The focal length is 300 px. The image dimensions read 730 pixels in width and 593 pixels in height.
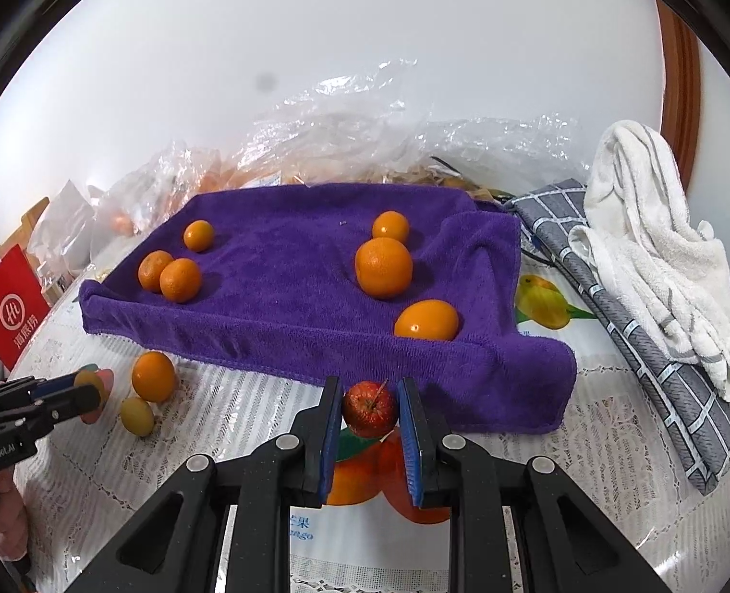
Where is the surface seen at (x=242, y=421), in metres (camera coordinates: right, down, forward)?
(-0.069, 0.069, 0.145)

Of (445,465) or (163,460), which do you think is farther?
(163,460)

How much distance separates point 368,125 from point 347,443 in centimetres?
33.5

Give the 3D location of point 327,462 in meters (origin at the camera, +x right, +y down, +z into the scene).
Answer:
(-0.010, 0.045, 0.071)

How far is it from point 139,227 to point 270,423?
0.376 m

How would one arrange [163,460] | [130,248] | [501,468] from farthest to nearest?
1. [130,248]
2. [163,460]
3. [501,468]

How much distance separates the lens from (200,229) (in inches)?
10.53

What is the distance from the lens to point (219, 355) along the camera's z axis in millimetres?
166

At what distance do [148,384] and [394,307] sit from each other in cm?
16.8

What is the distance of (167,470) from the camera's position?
118 millimetres

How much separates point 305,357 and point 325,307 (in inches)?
2.30

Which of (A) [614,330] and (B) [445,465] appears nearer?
(B) [445,465]

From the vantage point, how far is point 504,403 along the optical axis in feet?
0.413

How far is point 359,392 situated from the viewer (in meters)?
0.108

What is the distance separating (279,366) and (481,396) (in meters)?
0.109

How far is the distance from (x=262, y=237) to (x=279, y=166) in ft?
0.358

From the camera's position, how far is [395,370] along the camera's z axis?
0.455ft

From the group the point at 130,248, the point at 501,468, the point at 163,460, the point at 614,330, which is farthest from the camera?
the point at 130,248

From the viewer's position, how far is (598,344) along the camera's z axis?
0.163m

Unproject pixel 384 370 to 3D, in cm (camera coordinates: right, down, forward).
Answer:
(0.9, 3.6, 14.0)

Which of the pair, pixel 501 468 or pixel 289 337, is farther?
pixel 289 337

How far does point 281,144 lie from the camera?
33.7cm

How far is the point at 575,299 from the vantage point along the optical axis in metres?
0.201
